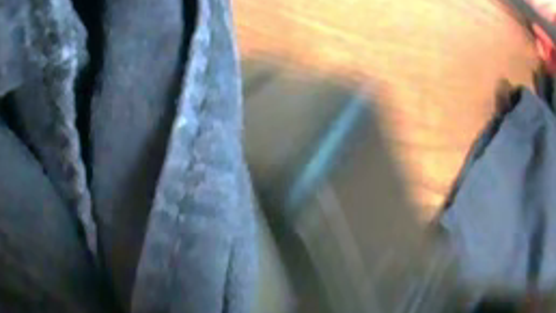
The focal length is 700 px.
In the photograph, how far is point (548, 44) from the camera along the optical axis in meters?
0.776

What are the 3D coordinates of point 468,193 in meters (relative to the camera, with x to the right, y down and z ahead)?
(0.152, 0.029, 0.595)

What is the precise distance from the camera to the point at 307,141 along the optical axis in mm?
123

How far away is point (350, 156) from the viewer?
126 mm

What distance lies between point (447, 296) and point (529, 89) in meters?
0.621

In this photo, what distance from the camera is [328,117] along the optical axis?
12.7 cm

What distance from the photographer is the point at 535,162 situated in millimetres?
663

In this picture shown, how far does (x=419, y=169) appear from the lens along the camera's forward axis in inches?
21.93

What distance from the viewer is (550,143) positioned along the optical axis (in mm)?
672

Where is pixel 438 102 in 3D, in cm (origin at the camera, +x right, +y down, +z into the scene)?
(13.0, -4.5, 60.2)

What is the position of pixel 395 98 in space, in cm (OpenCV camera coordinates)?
(8.8, -4.5, 55.7)

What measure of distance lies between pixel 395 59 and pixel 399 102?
1.48 inches

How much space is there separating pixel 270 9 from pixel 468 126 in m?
0.242

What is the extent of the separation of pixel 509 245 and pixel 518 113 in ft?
0.408

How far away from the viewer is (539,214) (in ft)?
2.136

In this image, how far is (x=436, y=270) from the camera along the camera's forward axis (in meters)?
0.159
